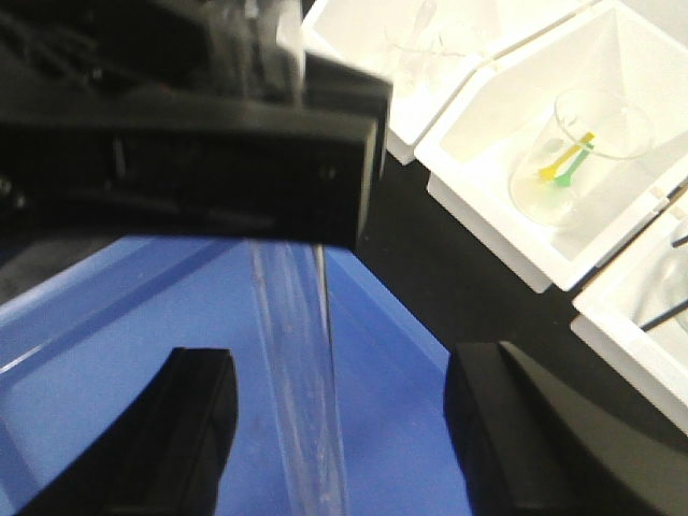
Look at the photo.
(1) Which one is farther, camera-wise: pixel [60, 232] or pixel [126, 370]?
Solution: pixel [126, 370]
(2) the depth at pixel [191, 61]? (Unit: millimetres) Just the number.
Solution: 108
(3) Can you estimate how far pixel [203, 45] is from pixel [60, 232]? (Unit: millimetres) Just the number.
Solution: 44
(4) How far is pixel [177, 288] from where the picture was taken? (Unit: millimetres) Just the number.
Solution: 396
